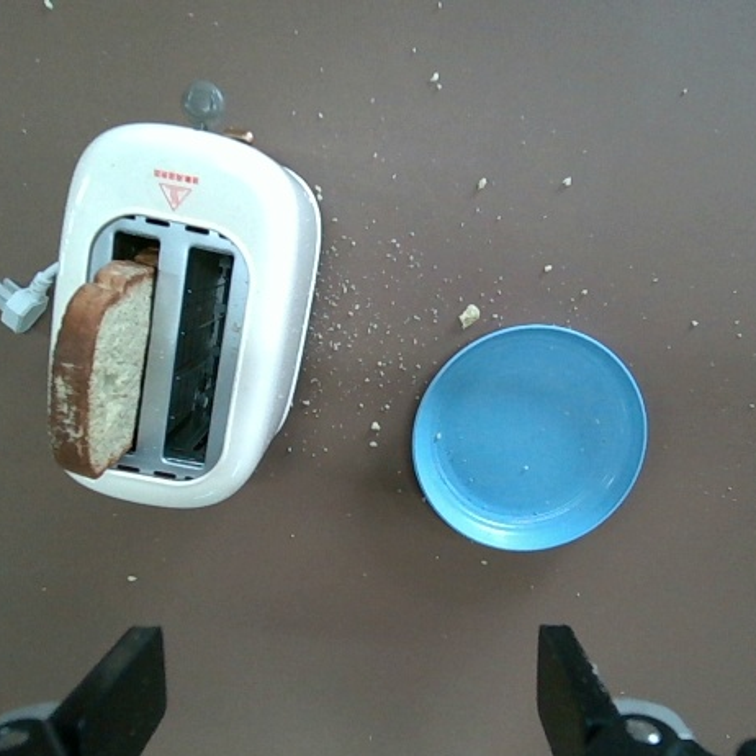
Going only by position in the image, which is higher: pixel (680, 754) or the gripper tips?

The gripper tips

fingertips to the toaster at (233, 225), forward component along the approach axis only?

Approx. 7.6 inches

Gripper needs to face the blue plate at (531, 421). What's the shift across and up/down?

Right by 5.0 inches, then up by 0.4 inches

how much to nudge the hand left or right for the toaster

Left by 3.0 inches

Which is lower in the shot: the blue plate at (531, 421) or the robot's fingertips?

The robot's fingertips

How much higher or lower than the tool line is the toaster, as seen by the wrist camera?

Up by 5.6 inches

